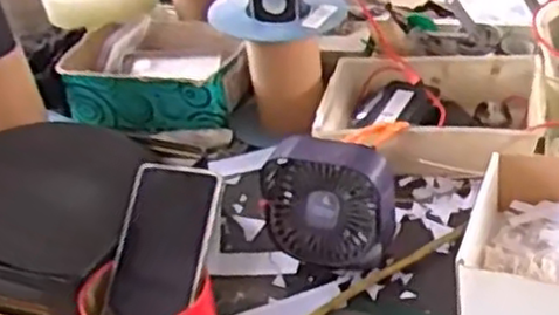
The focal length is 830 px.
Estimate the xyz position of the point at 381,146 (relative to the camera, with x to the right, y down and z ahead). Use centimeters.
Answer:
(10.4, -1.1, 84.0)

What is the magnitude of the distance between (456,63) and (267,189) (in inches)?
12.41

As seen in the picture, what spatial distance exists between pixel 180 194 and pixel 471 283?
10.36 inches

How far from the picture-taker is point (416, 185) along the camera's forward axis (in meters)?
0.86

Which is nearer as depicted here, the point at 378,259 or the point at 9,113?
the point at 378,259

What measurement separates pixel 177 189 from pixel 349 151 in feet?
0.49

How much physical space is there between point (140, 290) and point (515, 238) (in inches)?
13.02

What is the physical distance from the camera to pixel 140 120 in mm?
1009

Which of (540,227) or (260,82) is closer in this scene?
(540,227)

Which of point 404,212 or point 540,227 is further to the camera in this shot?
point 404,212

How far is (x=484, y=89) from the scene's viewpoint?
95.3 centimetres

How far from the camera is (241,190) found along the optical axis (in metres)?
0.90

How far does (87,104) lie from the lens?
1.02m

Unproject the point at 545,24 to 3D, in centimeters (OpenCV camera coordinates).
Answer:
(28.5, -14.5, 86.5)

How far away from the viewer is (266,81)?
972 mm

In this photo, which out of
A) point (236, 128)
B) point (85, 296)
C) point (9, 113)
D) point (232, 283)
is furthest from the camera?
point (236, 128)

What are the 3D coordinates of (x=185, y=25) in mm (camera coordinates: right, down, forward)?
(-118, -172, 1139)

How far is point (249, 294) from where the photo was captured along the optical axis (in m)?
0.77

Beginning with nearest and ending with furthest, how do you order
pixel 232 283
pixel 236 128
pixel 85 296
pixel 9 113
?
pixel 85 296 < pixel 232 283 < pixel 9 113 < pixel 236 128

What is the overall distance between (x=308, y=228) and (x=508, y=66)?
0.35 meters

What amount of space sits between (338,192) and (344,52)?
11.12 inches

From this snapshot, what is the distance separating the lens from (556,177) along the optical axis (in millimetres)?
767

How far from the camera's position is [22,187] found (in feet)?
2.67
